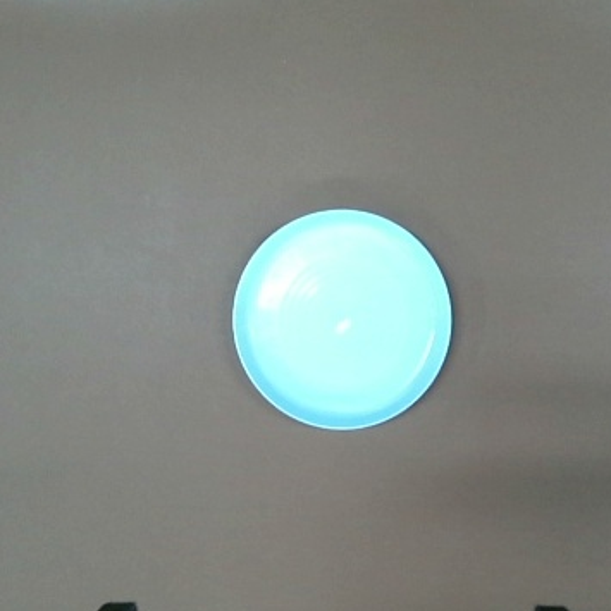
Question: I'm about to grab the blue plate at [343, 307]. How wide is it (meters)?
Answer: 0.19 meters

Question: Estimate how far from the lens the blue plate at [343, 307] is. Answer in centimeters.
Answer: 58 centimeters

